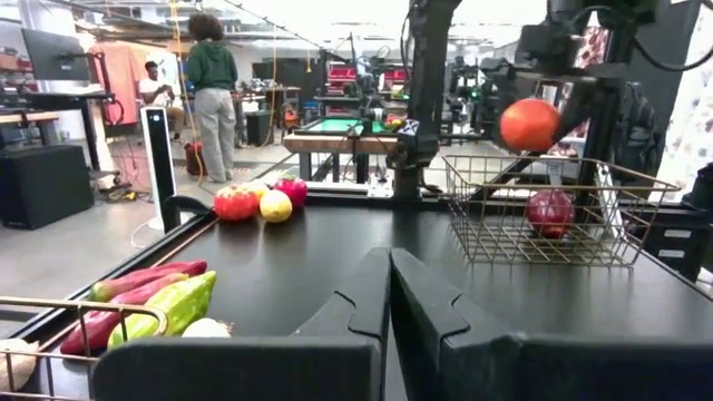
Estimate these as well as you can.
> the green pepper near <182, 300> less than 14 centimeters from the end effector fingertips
no
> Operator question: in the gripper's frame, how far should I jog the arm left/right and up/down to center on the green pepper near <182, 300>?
left: 18.3 centimeters and down: 15.1 centimeters
